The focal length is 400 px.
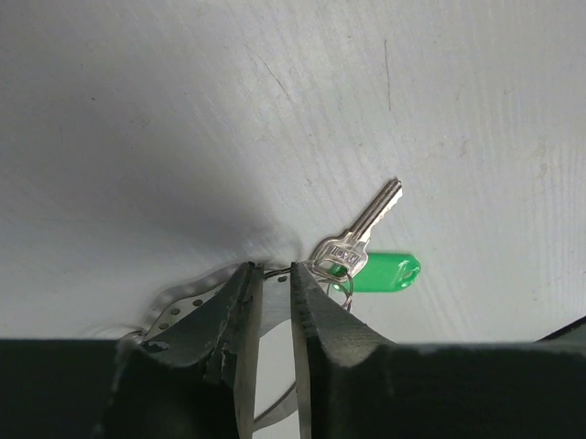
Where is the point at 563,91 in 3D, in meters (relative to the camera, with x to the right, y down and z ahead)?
(0.105, -0.050, 0.157)

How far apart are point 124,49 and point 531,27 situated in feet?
0.425

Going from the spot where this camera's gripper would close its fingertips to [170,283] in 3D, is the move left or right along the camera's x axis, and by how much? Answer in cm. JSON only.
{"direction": "left", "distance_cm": 4.2}

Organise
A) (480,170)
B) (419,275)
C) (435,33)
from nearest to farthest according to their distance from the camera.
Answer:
(435,33) < (480,170) < (419,275)

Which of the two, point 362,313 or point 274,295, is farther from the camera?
point 362,313

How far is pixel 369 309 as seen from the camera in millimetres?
212

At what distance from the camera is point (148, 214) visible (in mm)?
134

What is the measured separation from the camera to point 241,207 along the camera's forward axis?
0.473ft

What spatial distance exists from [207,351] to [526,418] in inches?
1.99

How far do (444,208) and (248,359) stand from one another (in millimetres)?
116

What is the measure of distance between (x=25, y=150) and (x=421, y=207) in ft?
0.481

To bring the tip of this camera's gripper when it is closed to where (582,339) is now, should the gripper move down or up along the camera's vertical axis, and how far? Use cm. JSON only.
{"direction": "down", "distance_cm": 8.2}

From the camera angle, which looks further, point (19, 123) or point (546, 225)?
point (546, 225)

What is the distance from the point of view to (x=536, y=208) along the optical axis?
0.199m

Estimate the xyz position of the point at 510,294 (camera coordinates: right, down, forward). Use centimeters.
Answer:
(13.5, 4.7, 24.9)

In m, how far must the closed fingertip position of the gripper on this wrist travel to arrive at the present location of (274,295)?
0.034

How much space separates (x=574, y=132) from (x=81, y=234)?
0.659ft

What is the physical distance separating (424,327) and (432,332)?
0.035 ft

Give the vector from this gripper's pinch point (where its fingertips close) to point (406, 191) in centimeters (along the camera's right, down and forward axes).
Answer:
(5.3, -3.1, 1.6)

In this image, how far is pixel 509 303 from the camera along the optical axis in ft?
0.839

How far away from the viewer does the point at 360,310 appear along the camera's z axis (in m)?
0.210

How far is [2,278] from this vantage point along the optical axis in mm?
131

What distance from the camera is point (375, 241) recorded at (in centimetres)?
17.9

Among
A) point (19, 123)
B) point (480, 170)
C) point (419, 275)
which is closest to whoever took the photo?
point (19, 123)

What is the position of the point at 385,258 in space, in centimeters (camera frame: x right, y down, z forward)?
(4.2, 1.8, 18.6)

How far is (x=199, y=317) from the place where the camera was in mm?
90

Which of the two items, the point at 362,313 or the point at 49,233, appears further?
the point at 362,313
